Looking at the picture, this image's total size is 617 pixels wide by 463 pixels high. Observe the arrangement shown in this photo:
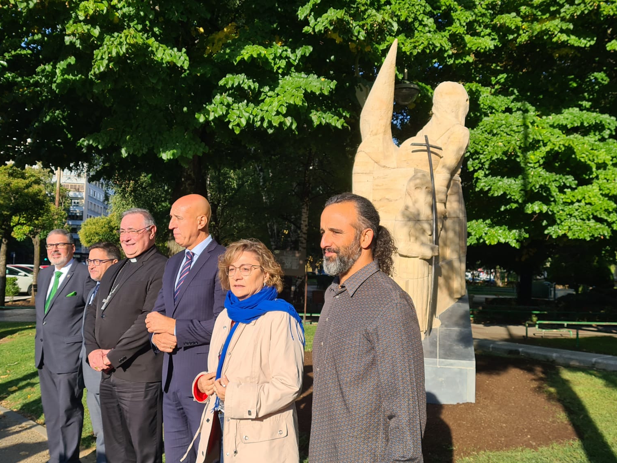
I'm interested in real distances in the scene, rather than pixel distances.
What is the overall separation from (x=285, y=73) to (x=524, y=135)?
4.99m

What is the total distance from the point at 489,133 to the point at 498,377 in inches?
217

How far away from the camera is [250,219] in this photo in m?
22.8

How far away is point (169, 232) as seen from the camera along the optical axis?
43.2 ft

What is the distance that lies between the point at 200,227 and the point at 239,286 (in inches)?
41.6

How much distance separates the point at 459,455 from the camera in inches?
192

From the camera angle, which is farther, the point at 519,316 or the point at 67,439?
the point at 519,316

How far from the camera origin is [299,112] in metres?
8.77

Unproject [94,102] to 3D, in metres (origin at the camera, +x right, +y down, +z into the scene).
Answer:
(-3.69, -2.22, 9.51)

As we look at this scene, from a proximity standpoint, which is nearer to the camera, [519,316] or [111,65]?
[111,65]

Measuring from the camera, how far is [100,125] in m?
9.89

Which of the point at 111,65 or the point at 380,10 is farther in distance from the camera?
the point at 380,10

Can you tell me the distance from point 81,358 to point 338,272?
10.7ft

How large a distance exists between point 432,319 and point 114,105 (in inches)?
229

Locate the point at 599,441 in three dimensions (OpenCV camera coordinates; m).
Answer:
(2.80, 2.02, 5.33)

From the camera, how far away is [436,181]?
6634mm

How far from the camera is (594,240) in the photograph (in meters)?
12.9

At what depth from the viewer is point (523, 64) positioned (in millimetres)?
12858

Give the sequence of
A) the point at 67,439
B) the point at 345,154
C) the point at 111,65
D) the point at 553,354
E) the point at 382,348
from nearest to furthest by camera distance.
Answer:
the point at 382,348
the point at 67,439
the point at 111,65
the point at 553,354
the point at 345,154

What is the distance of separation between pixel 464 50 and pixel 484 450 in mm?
8945

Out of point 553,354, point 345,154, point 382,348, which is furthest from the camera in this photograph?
point 345,154

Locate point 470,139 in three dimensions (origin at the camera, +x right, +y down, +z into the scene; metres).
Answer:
(3.29, -1.88, 11.22)

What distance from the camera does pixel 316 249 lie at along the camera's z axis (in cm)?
2610
